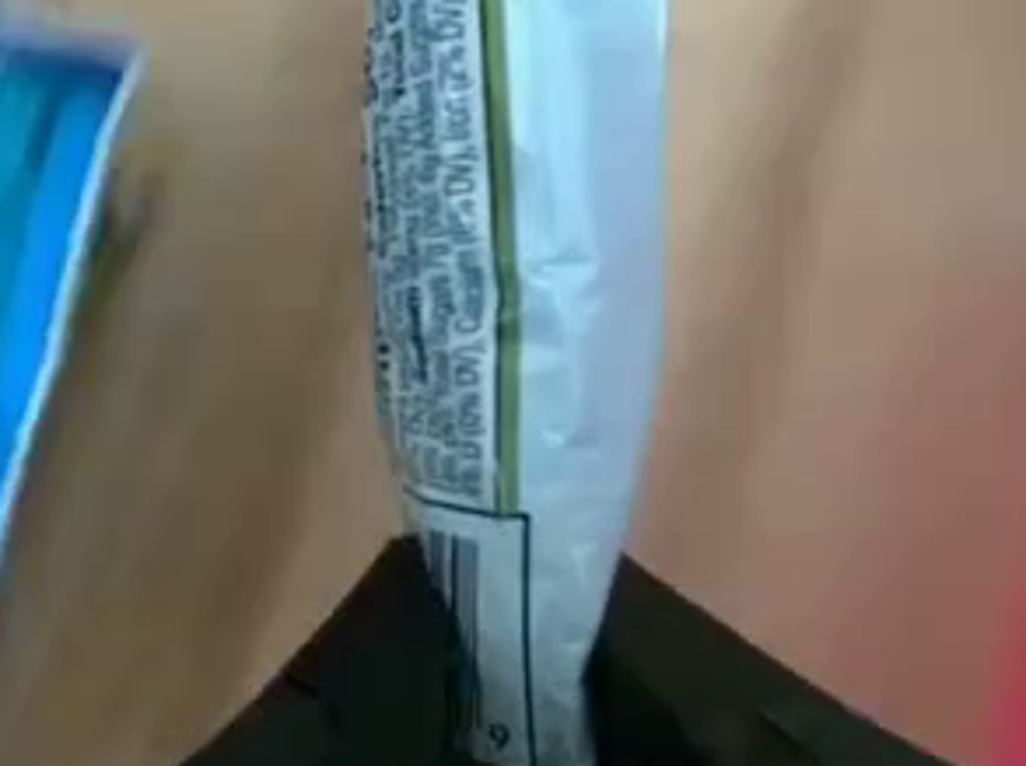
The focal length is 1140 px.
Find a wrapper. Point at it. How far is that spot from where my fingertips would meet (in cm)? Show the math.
Where the fingertips would meet: at (492, 575), depth ~ 10.9 cm
Wrapper: at (505, 134), depth ~ 7.6 cm
Ahead = object depth - fingertip depth = 7.6 - 10.9 = -3.3 cm
Right of the fingertips ~ -0.2 cm
Down from the fingertips ~ -3.5 cm
Straight-line distance = sqrt(ahead**2 + right**2 + down**2) = sqrt((-3.3)**2 + (-0.2)**2 + (-3.5)**2) = 4.8 cm
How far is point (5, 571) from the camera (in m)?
0.130
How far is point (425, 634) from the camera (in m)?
0.081
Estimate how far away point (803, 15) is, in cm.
13.9
